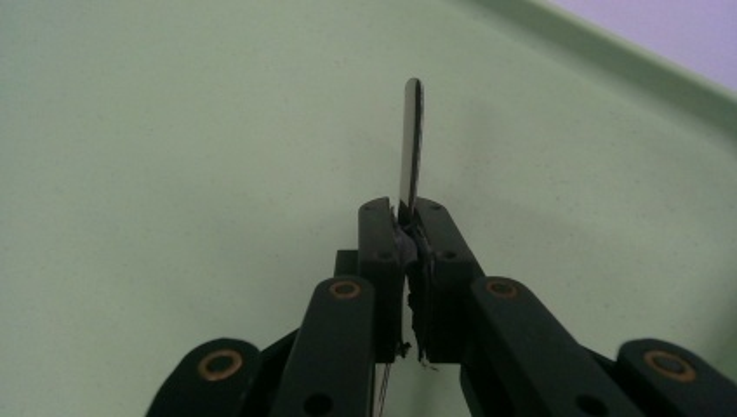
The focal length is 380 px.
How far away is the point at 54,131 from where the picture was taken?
0.164 metres

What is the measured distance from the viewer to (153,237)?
146mm

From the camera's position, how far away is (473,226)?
126mm

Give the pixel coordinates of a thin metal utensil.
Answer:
[411, 148]

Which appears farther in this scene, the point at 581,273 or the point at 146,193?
the point at 146,193

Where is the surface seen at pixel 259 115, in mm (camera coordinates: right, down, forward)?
(-42, -36, 148)

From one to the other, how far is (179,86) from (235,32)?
32 millimetres

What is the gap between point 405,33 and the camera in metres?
0.144

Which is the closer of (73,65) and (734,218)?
(734,218)

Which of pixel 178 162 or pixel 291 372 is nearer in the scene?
pixel 291 372

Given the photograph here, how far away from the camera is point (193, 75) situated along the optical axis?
0.157 metres

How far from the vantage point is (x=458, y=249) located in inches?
3.12

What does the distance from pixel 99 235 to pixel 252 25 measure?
0.106m

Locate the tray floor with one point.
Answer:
(172, 131)

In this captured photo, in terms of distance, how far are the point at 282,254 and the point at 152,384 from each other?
0.219 feet

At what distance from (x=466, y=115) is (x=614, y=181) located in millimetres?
52

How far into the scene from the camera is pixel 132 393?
136 millimetres

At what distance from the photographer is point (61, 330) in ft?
0.476

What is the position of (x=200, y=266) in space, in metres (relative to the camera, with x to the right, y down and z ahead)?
(-0.062, 0.022, 0.141)
